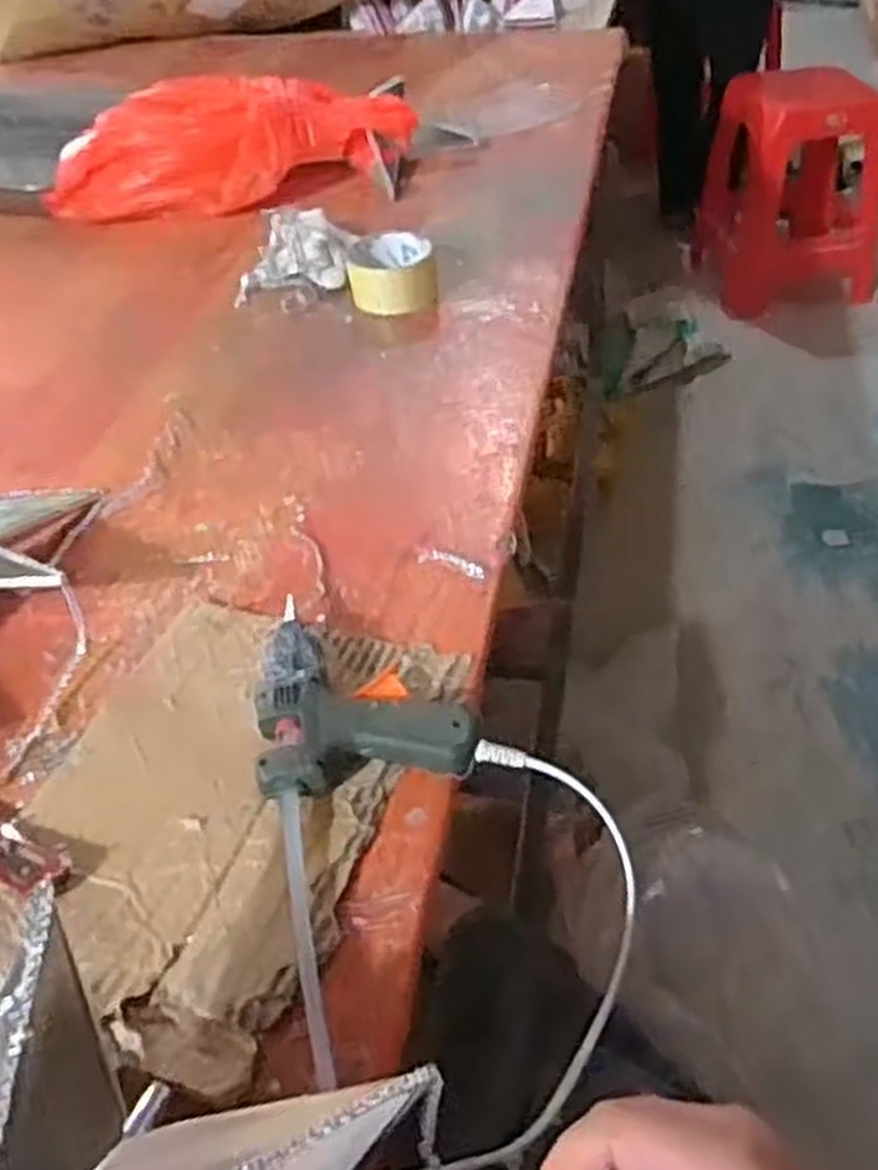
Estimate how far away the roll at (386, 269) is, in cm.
89.8
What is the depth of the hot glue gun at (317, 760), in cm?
47.9
